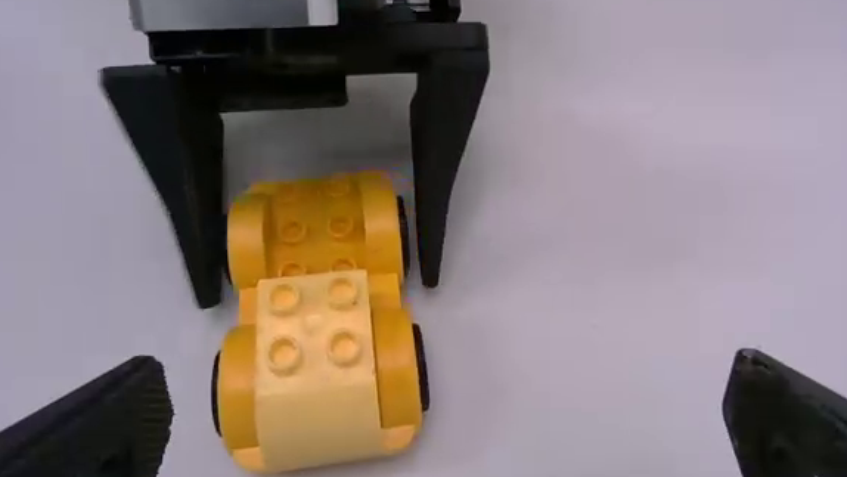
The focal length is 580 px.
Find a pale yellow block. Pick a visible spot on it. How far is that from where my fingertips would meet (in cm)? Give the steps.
Where the fingertips would meet: at (445, 386), depth ≈ 9.5 cm
Pale yellow block: at (316, 380), depth ≈ 15.5 cm
Forward = object depth − fingertip depth = 15.5 − 9.5 = 6.0 cm
Right of the fingertips ≈ -3.4 cm
Down from the fingertips ≈ 2.1 cm
Straight-line distance = √(forward² + right² + down²) = √(6.0² + (-3.4)² + 2.1²) = 7.2 cm
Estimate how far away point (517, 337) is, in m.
0.203
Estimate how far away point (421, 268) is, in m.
0.203
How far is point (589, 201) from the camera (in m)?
0.237
